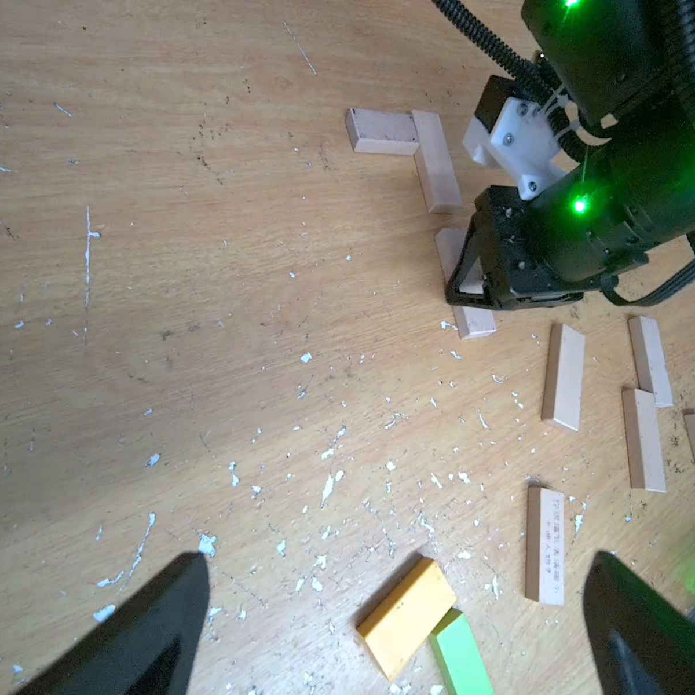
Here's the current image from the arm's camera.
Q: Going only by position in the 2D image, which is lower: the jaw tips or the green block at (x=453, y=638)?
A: the green block at (x=453, y=638)
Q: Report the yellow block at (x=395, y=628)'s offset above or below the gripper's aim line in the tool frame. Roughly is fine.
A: down by 15 cm
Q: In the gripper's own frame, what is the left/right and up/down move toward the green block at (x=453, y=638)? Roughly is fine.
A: right by 4 cm and down by 18 cm
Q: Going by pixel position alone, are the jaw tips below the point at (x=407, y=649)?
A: no
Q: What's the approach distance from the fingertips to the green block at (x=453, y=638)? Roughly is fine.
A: 8 cm
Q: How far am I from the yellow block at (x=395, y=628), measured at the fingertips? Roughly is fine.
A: 17 cm
